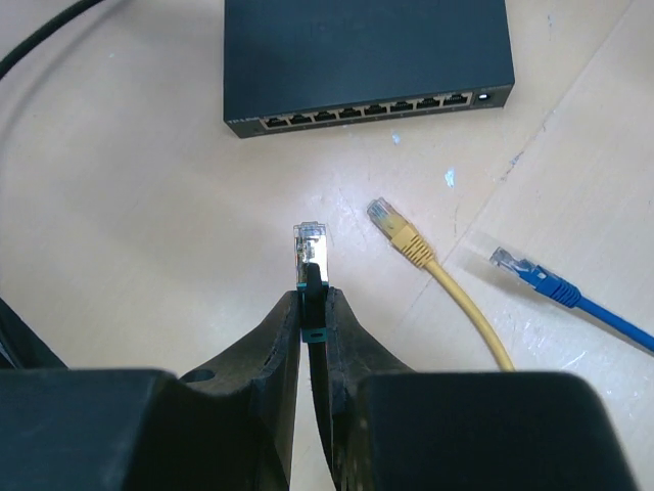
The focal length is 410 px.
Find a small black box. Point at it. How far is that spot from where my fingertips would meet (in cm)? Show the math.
Where the fingertips would meet: at (314, 300), depth ≈ 14.9 cm
Small black box: at (312, 63), depth ≈ 22.4 cm
Forward = object depth - fingertip depth = 22.4 - 14.9 = 7.5 cm
Right of the fingertips ≈ -0.4 cm
Down from the fingertips ≈ -12.2 cm
Total distance = sqrt(forward^2 + right^2 + down^2) = sqrt(7.5^2 + (-0.4)^2 + (-12.2)^2) = 14.3 cm
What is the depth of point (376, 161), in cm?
23.4
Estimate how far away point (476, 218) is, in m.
0.22
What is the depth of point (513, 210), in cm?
21.5
